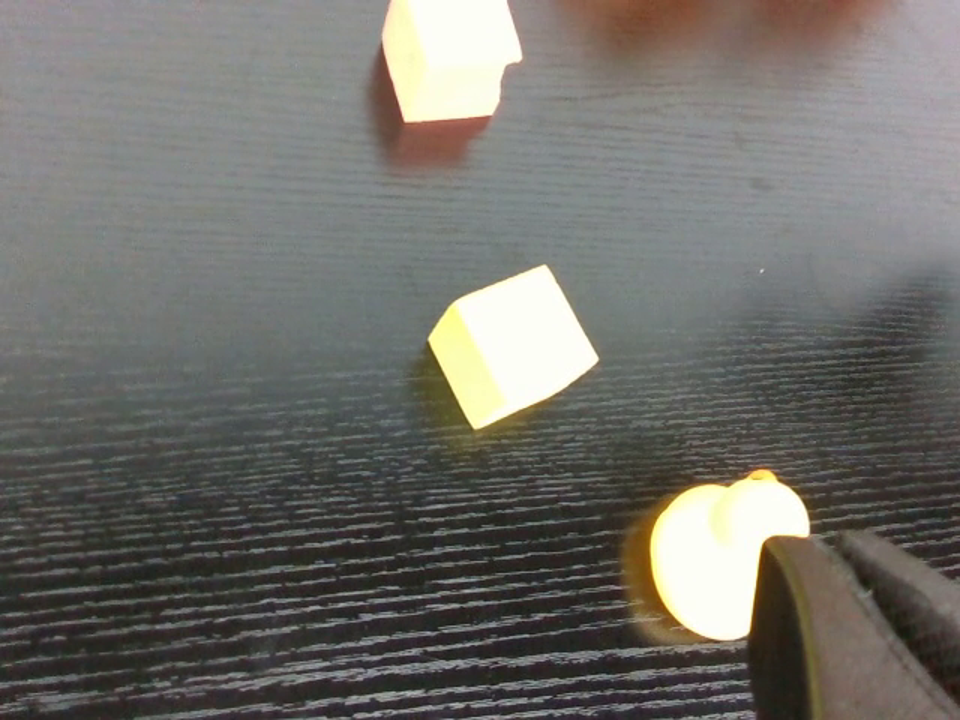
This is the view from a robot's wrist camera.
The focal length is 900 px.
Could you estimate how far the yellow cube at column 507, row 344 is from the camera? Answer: 28.7cm
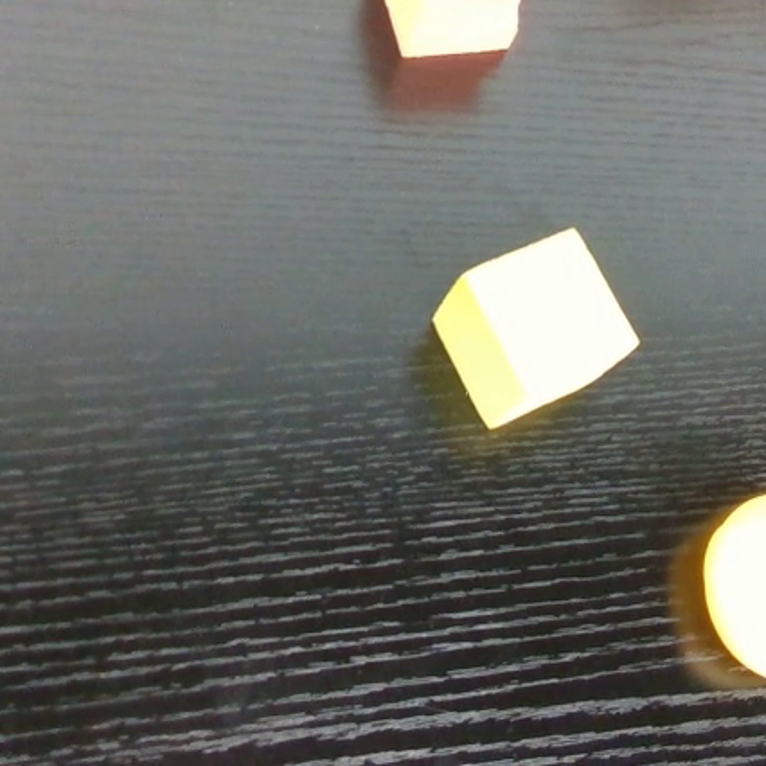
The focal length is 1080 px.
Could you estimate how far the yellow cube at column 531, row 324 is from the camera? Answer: 28.4cm
